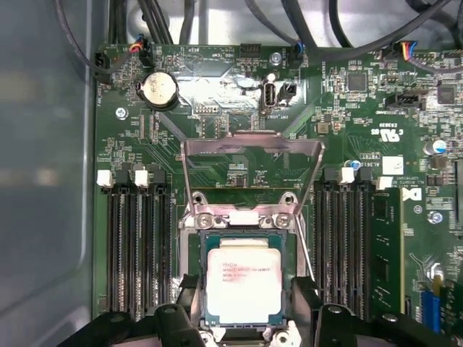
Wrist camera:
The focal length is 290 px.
To reach the cpu starting at the round coin battery at [158, 91], which would be the wrong way to move in the image, left or right?

left

Panning a tight window horizontally from the round coin battery at [158, 91] toward the cpu: is that a pan to the right or left?

right

Should the camera pan left to bring the green motherboard at [362, 116] to the centre of the shot?

no

Which way should the green motherboard at [362, 116] slide to get farther from the centre of the photo, left or right?

right

